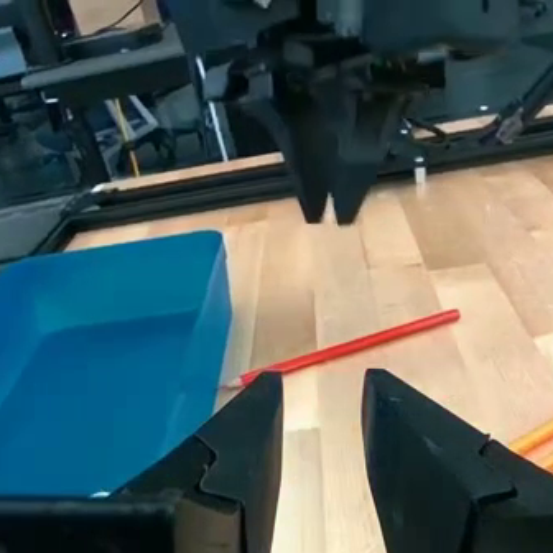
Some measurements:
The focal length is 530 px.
Could you estimate how far the blue bin at 43,353 is from the fingertips of the gripper? Use inches. Tell me briefly.
I'd put it at 15.0 inches.

